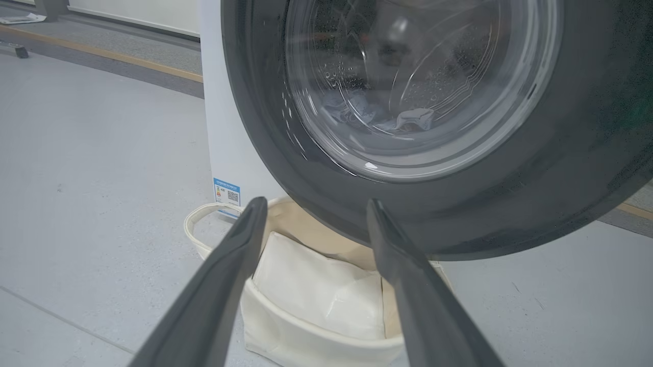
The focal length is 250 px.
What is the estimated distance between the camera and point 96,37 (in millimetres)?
1330

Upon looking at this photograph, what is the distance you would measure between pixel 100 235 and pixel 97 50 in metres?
1.276

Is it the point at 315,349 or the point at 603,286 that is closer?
the point at 315,349

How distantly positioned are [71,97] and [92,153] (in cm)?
53.4

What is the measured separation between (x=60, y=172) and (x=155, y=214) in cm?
35.8

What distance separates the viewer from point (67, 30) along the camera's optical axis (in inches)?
52.86

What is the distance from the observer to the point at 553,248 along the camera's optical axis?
0.894 meters

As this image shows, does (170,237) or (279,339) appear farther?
(170,237)

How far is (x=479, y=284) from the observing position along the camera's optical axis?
0.699m

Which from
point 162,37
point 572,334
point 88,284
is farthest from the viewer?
point 162,37

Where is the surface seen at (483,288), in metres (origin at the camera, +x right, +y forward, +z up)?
(0.444, 0.694, -0.262)

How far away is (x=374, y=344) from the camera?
304 millimetres

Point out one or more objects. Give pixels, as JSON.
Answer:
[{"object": "glass", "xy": [357, 109]}]

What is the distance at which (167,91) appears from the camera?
125.3 cm

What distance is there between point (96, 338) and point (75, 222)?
330 millimetres

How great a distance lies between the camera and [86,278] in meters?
0.494

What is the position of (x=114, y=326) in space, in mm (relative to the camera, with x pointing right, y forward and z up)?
(-403, 444, -245)

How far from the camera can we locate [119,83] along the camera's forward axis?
4.034 feet
